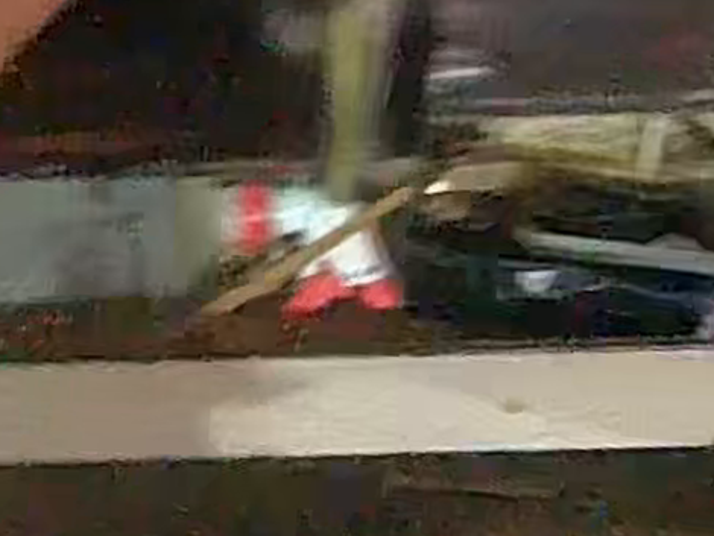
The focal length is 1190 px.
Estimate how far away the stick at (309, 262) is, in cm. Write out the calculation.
Edge pixels: (200, 306), (403, 302)
True size ≈ 9.9 cm
Size in the image = √((403 - 200)² + (306 - 302)²) = 203 px
Distance = focal length · true size / size in the image = 1190 · 9.9 / 203 = 58.0 cm
